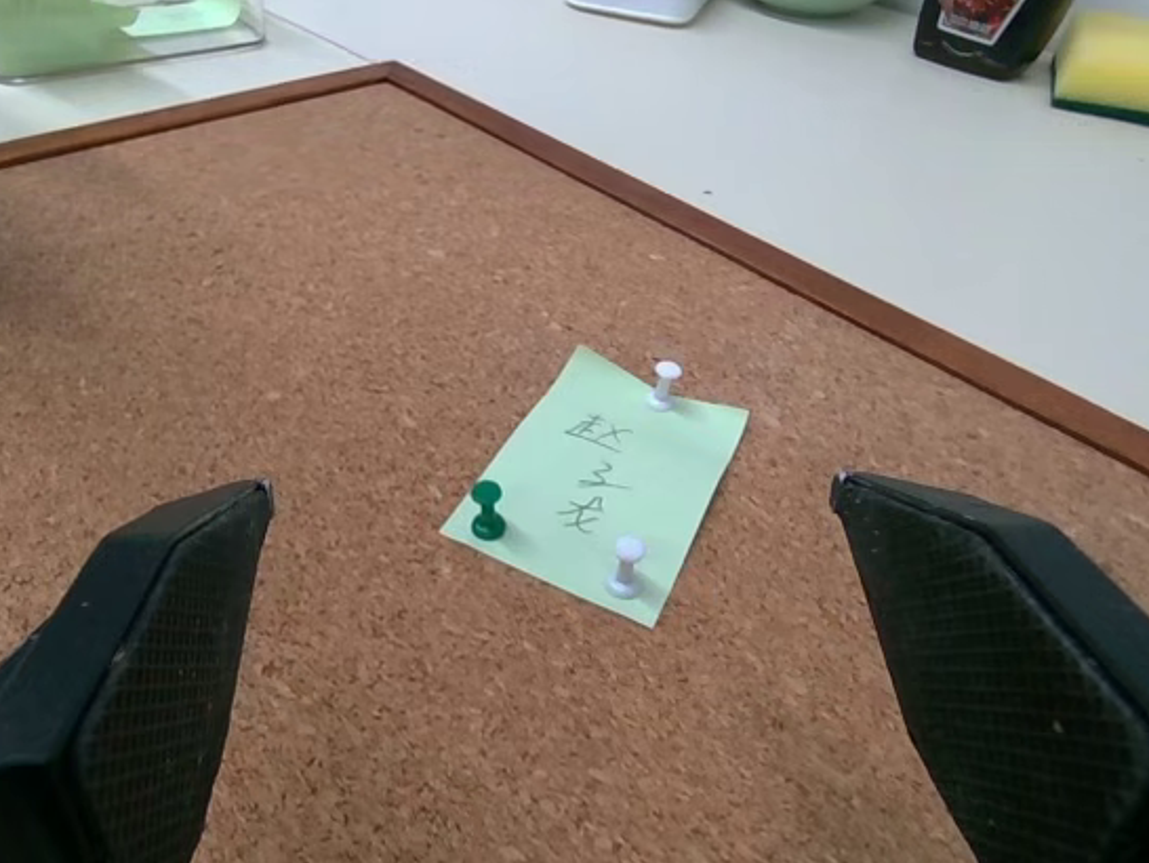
The pale green note at <596, 470> — how wide is it in reality in cm?
Answer:
5.0 centimeters
Checking: how far is the pale green note at <596, 470> from the small whitish pushpin at <623, 586> in cm?
Answer:
3.4 centimeters
